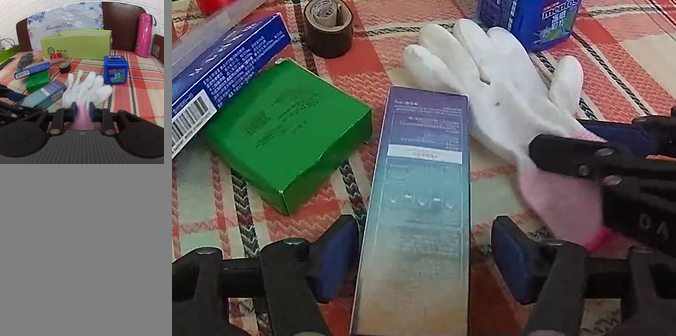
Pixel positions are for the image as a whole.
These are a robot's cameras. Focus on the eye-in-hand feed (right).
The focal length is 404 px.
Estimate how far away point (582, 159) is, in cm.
16.6
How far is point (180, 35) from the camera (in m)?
0.238
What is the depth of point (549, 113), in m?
0.205
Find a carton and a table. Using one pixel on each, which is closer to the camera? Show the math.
Carton: pixel (418, 193), depth ≈ 14.9 cm
Table: pixel (675, 20), depth ≈ 37.3 cm
Depths: 14.9 < 37.3
Closer: carton
